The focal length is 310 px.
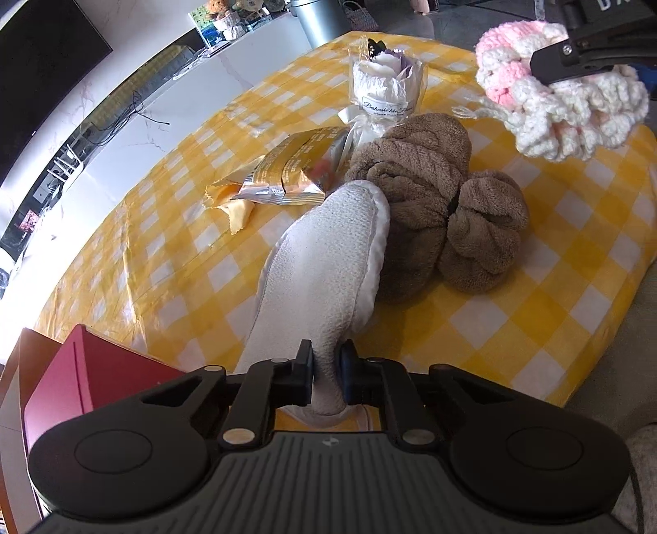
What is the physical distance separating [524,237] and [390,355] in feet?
0.396

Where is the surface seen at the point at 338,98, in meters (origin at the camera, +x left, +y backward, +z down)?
(-0.010, -0.325, -0.210)

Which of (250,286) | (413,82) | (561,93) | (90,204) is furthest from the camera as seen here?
(90,204)

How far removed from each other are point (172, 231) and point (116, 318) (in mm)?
120

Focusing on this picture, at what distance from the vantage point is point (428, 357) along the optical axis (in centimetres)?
16.8

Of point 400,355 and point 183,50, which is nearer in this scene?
point 400,355

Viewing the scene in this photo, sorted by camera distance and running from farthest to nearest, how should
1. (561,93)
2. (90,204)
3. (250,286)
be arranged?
(90,204), (250,286), (561,93)

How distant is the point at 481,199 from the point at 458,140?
5.1cm

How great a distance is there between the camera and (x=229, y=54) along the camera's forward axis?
1160 millimetres

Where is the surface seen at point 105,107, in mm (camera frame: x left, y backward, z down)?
(1197, -1124, -888)

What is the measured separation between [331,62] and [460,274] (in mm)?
403

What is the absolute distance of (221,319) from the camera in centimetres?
23.0

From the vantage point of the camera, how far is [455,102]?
0.261 meters

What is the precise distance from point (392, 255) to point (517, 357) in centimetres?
9.6

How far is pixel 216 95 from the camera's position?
4.181ft

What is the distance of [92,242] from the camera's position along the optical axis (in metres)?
0.398

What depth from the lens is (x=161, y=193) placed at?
0.364 m

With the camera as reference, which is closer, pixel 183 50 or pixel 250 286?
pixel 250 286

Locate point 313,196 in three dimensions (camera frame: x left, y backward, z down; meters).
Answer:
(0.012, -0.217, -0.056)

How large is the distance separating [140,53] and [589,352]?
187.7 centimetres

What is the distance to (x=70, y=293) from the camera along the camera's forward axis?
358mm

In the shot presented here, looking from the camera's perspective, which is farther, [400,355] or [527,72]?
[400,355]

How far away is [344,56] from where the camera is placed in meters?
0.390
